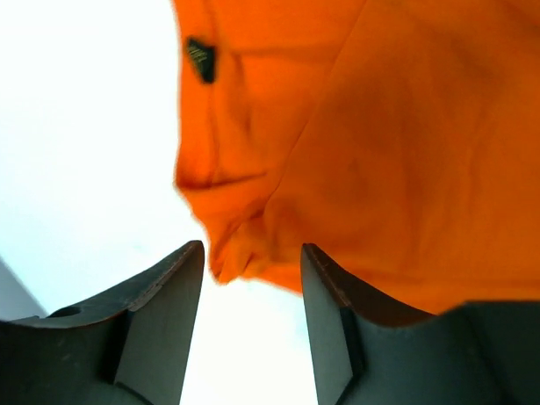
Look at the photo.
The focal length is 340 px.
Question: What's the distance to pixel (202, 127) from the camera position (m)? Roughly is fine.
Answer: 0.19

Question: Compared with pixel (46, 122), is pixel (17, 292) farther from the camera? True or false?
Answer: true

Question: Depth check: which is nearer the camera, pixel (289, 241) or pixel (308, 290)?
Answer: pixel (308, 290)

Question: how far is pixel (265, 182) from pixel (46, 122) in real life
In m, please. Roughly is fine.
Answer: 0.17

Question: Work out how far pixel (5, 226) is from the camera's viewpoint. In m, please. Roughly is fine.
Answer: 0.32

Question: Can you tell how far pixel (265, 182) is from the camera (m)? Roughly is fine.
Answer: 0.19

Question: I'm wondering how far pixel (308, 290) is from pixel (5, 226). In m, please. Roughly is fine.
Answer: 0.34

